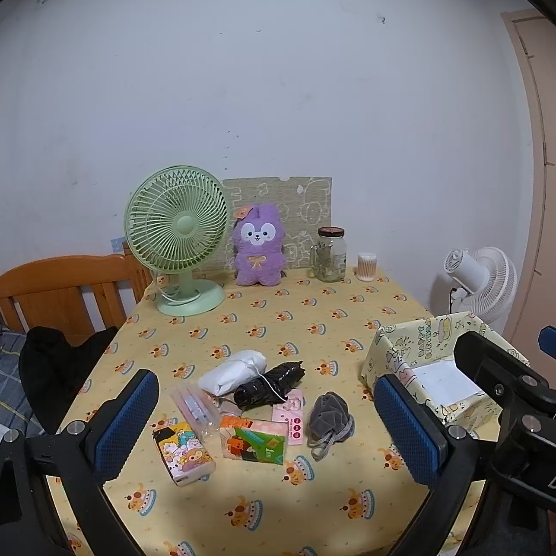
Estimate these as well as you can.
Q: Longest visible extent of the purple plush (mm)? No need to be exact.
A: 217
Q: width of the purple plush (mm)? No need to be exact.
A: 123
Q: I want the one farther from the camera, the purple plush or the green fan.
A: purple plush
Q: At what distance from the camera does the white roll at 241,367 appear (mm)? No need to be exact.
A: 348
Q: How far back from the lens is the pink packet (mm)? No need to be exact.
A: 320
